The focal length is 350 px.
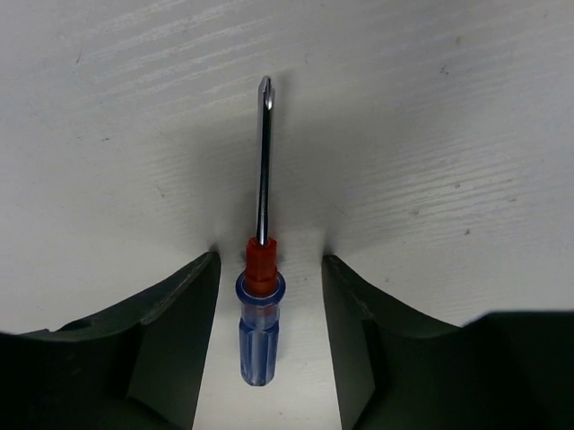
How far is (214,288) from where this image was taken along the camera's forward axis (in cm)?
14.0

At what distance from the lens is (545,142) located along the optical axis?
0.367 feet

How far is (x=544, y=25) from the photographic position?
9.0 cm

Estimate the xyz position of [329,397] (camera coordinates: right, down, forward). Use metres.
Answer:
(0.031, 0.119, 0.233)

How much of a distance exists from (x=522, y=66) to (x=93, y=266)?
171 millimetres

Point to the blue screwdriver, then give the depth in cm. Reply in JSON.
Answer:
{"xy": [260, 260], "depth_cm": 12.5}

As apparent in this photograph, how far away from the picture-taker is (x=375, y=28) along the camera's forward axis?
91 millimetres

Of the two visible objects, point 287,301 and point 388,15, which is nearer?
point 388,15

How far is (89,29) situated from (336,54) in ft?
0.217

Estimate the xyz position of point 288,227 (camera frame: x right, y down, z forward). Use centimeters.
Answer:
(0.2, 0.3, 13.6)

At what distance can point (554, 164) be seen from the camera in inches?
4.60

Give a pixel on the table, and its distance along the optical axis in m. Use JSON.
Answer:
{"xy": [430, 134], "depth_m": 0.110}

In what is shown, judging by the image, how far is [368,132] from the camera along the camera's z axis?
0.110 m

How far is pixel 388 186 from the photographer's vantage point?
0.123m

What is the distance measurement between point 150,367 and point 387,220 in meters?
0.096

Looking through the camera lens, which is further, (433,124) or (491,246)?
(491,246)

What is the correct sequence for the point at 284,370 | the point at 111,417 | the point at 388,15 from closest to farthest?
1. the point at 111,417
2. the point at 388,15
3. the point at 284,370

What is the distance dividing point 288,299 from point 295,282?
13 mm

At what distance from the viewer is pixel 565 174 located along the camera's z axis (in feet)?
0.392
